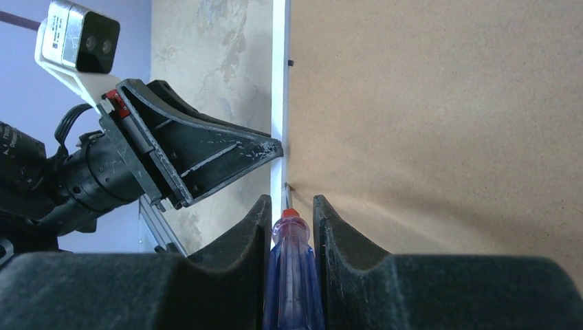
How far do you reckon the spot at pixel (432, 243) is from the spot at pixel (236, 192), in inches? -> Straight line: 8.9 in.
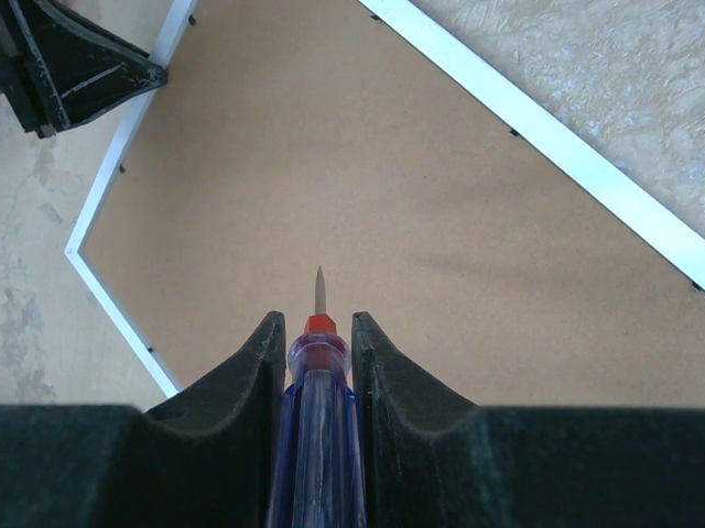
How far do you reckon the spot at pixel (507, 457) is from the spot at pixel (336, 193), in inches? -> Straight line: 10.6 in.
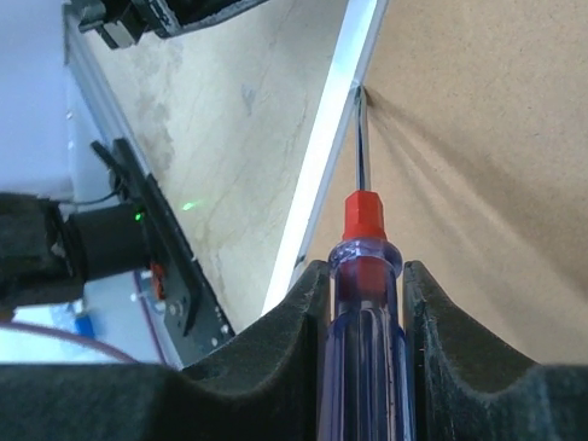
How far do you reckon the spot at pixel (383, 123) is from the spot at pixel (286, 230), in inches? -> Straight line: 4.2 in.
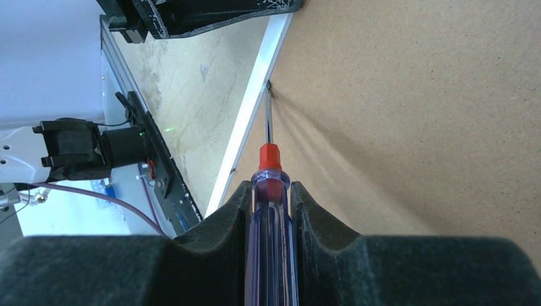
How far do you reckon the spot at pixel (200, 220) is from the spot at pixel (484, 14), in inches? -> Straight line: 14.5 in.
